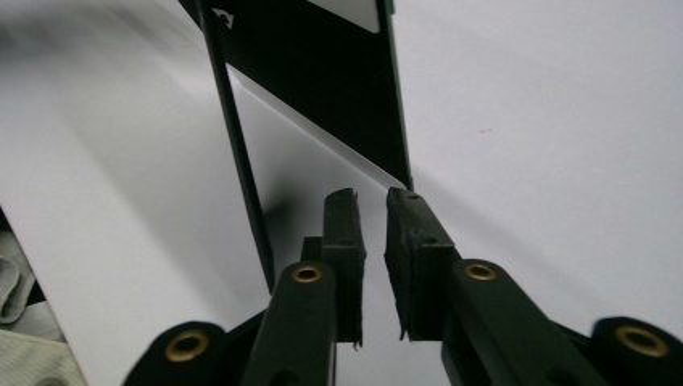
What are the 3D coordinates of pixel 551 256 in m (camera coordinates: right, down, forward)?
(0.111, 0.034, 0.184)

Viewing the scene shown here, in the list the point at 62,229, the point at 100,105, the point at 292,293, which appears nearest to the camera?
the point at 292,293

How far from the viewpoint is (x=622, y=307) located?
6.64 inches

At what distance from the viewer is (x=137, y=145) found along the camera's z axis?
0.242 meters

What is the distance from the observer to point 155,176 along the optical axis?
228mm

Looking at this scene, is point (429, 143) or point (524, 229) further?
point (429, 143)

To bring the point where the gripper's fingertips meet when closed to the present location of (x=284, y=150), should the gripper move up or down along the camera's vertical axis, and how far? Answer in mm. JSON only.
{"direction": "up", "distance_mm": 35}

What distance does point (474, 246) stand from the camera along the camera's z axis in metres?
0.189

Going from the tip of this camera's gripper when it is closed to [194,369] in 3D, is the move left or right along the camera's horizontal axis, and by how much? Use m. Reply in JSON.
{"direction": "left", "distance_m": 0.031}

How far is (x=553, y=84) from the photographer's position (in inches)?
9.63

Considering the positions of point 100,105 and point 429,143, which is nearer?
point 429,143

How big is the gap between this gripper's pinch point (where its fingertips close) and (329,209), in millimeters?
22

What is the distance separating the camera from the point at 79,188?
227 mm

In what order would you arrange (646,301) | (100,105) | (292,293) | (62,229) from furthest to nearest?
(100,105) → (62,229) → (646,301) → (292,293)

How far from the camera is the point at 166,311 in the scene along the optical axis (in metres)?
0.183

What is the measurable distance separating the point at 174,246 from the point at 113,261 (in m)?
0.035

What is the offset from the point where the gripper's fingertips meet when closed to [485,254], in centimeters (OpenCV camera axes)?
(6.8, 2.7, 7.4)

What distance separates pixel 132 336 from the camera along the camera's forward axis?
0.177 meters

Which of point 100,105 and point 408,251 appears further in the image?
point 100,105

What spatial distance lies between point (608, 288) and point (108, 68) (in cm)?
37.7

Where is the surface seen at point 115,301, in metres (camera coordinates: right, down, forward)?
(-0.122, 0.059, 0.187)

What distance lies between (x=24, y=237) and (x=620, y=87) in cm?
39.8

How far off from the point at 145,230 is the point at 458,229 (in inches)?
7.17

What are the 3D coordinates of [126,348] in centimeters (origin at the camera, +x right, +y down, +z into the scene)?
(-10.8, 7.8, 17.5)

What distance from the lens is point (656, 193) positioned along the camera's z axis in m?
0.198

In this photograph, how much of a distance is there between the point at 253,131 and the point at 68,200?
0.125 meters

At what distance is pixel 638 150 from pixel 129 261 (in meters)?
0.310
